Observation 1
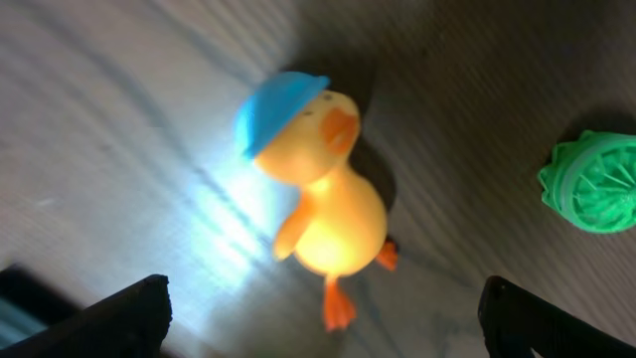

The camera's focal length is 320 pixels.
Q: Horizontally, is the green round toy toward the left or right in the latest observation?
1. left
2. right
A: 2. right
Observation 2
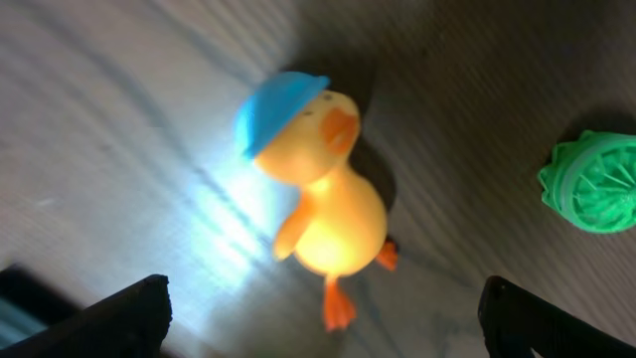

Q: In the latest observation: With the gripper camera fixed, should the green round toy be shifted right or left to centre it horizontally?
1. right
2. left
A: 2. left
